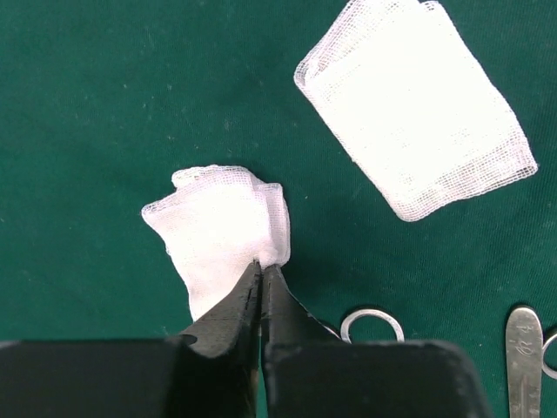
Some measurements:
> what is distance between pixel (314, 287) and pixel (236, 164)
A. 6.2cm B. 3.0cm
A. 6.2cm
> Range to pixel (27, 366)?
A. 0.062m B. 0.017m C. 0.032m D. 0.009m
C. 0.032m
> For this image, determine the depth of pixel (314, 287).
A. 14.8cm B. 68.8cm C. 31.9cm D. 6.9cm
A. 14.8cm
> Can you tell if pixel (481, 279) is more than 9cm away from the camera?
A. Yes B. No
A. Yes
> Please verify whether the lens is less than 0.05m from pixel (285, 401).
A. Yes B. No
A. Yes
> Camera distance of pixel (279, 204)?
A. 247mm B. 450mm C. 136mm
C. 136mm
